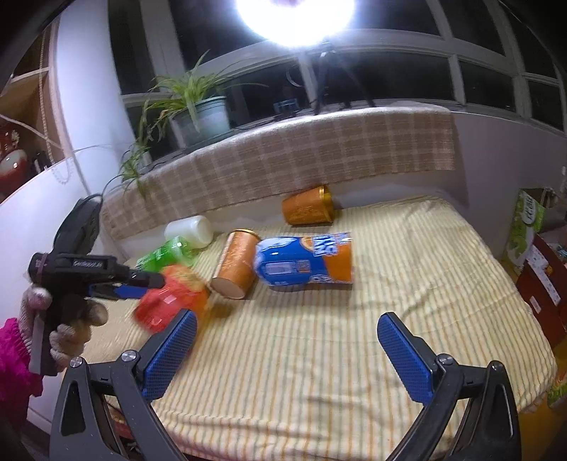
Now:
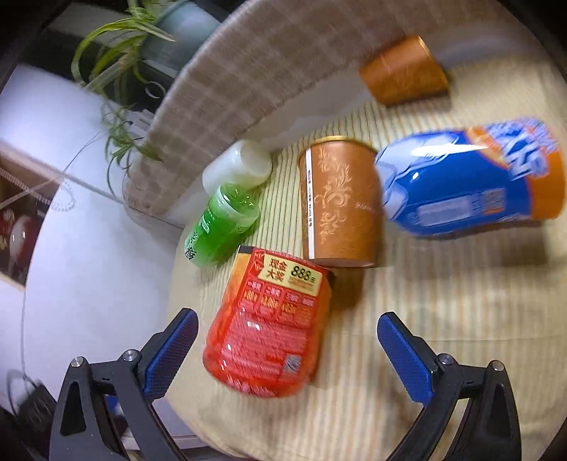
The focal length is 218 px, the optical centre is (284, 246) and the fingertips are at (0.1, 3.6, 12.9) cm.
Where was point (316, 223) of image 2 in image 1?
[222, 263]
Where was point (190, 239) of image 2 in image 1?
[142, 260]
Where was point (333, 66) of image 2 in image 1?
[270, 193]
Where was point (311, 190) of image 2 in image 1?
[225, 250]
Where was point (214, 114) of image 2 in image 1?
[194, 191]
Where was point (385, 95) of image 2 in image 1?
[290, 218]
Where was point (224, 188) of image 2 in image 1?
[180, 238]
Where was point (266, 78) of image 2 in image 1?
[232, 185]
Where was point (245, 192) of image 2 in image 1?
[190, 248]
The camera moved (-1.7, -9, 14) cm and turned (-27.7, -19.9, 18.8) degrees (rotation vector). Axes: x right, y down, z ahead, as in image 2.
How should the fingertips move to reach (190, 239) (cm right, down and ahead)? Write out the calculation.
In image 1: (142, 260)
Lens distortion: too large to triangulate
Depth by eye ≈ 29.4 cm
Right of the camera ≈ -13.6 cm
Down from the camera ≈ -0.9 cm
From the fingertips = (right, down, depth) − fingertips = (-13.6, -0.9, 29.4) − (0.1, 3.6, 12.9) = (-13.7, -4.5, 16.5) cm
Between the fingers? no
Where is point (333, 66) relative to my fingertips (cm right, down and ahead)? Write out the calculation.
In image 1: (270, 193)
Lens distortion: too large to triangulate
Depth by eye ≈ 18.1 cm
Right of the camera ≈ 5.6 cm
Down from the camera ≈ -20.5 cm
From the fingertips = (right, down, depth) − fingertips = (5.6, -20.5, 18.1) − (0.1, 3.6, 12.9) = (5.5, -24.1, 5.2) cm
Between the fingers? no
